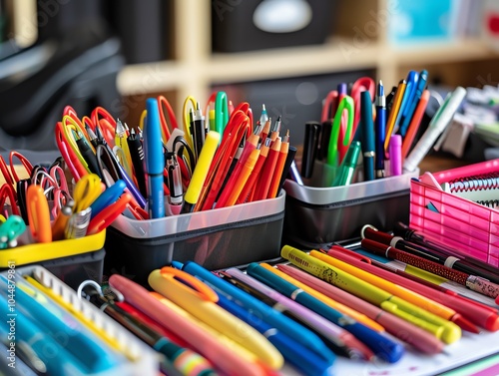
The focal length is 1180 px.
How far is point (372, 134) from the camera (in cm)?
96.2
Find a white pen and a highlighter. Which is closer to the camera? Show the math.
White pen: pixel (435, 129), depth ≈ 98.8 cm
Highlighter: pixel (201, 172), depth ≈ 84.8 cm
Comparison: 84.8 < 98.8
Closer to the camera: highlighter
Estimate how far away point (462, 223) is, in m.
0.91
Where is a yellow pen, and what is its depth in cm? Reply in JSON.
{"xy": [368, 291], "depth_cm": 82.8}
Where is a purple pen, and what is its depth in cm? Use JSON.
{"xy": [303, 316], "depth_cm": 78.8}
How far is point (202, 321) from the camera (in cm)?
78.2
